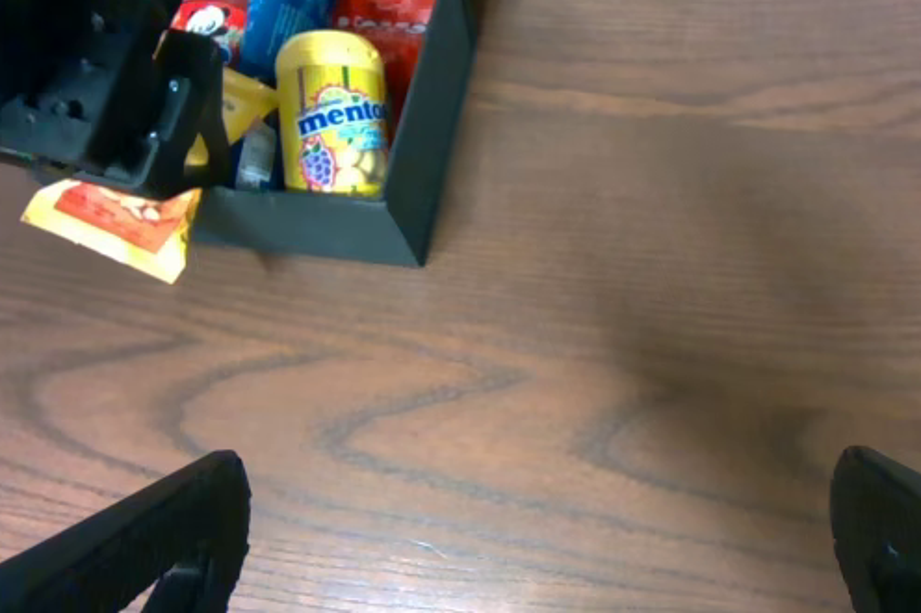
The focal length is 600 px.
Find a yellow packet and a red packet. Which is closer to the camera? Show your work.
Yellow packet: pixel (134, 229), depth ≈ 27.3 cm
Red packet: pixel (385, 12), depth ≈ 38.4 cm
Compare the depths: 27.3 < 38.4
Answer: yellow packet
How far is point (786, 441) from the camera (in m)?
0.307
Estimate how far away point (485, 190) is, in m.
0.380
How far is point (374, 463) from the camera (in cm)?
31.5
